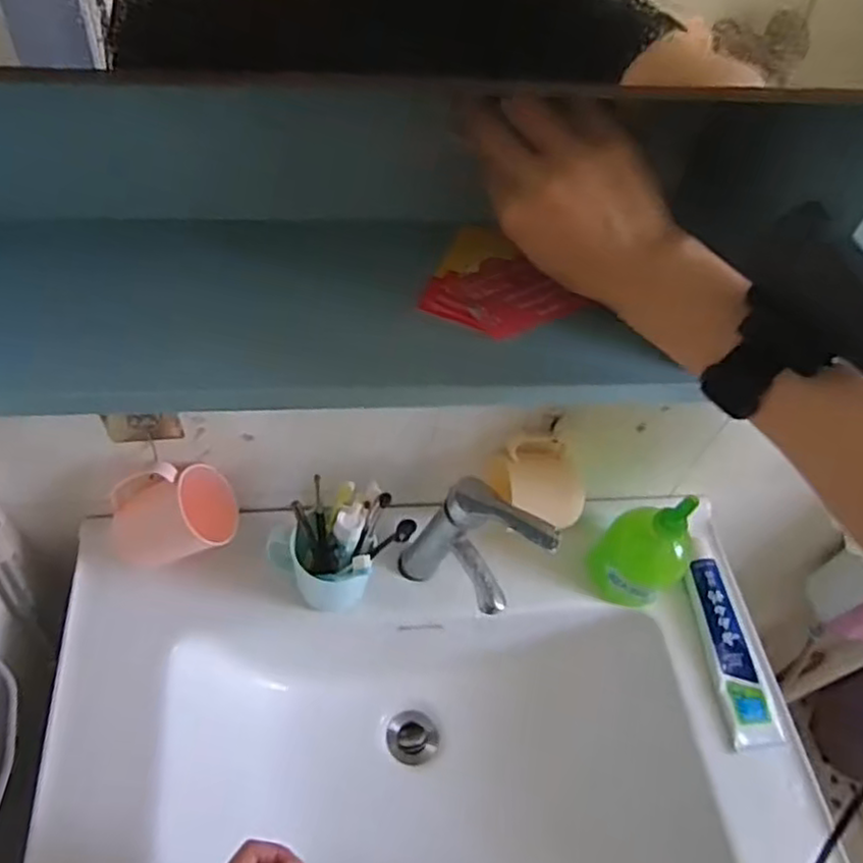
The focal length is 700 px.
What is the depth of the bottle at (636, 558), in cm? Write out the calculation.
Endpoints: (585, 560), (688, 560)
Real size ~ 10.4 cm
Apparent size = 688 - 585 = 103 px
Depth = focal length * real size / apparent size = 700 * 10.4 / 103 = 70.7 cm
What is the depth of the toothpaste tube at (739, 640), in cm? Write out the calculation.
Endpoints: (705, 553), (762, 747)
Real size ~ 21.0 cm
Apparent size = sqrt((762 - 705)**2 + (747 - 553)**2) = 202 px
Depth = focal length * real size / apparent size = 700 * 21.0 / 202 = 72.8 cm
